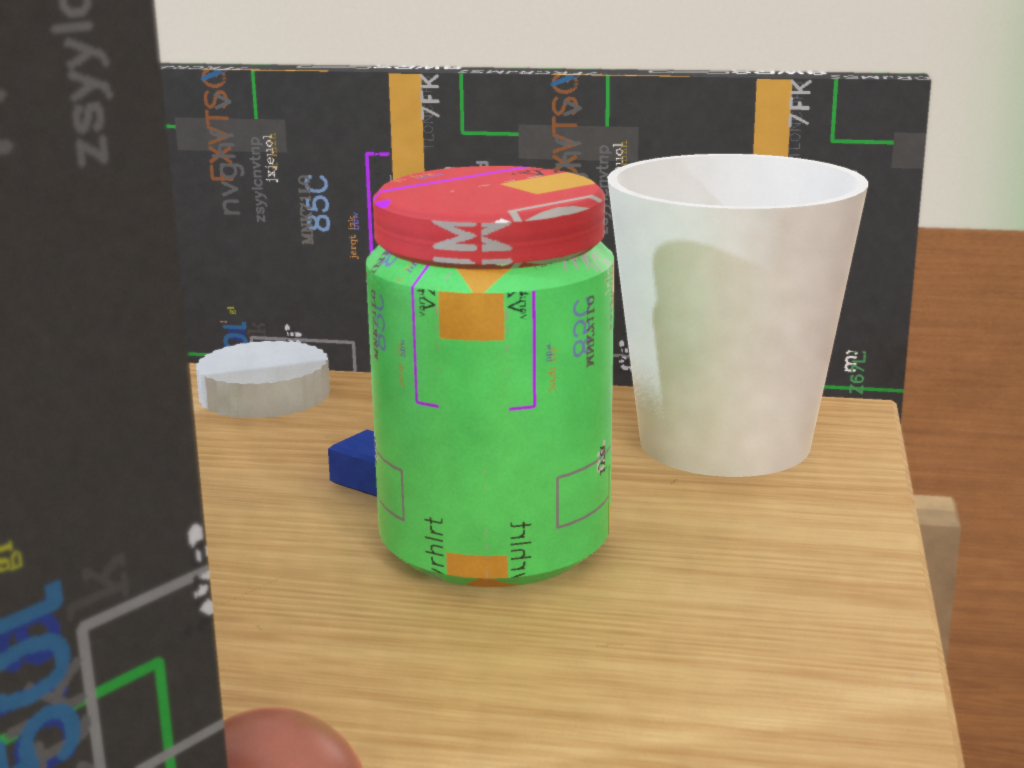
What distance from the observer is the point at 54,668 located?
0.212 metres

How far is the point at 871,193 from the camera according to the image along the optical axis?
23.41 inches

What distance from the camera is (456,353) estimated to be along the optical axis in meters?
0.376

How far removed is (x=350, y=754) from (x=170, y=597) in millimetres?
68

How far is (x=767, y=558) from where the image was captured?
0.420 m

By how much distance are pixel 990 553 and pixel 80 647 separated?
238.6 cm

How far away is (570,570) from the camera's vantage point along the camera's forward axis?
0.415 m

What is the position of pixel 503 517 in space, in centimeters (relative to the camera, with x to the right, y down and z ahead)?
(-0.2, 3.7, 39.2)

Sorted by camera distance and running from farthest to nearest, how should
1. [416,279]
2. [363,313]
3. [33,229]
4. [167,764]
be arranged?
[363,313] → [416,279] → [167,764] → [33,229]

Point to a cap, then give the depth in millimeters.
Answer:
[263, 379], 531 millimeters

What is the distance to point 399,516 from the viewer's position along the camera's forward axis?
405 mm

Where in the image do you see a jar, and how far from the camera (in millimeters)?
(491, 372), 377 millimeters

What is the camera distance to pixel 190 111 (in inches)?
25.08

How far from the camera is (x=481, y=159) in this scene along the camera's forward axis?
0.620 m

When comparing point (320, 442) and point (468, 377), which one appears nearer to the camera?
point (468, 377)

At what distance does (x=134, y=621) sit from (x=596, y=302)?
193mm

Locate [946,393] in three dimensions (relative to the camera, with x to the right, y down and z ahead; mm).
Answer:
(959, 21, 3138)

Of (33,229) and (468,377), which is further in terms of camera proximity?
(468,377)

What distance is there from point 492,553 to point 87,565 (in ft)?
0.632
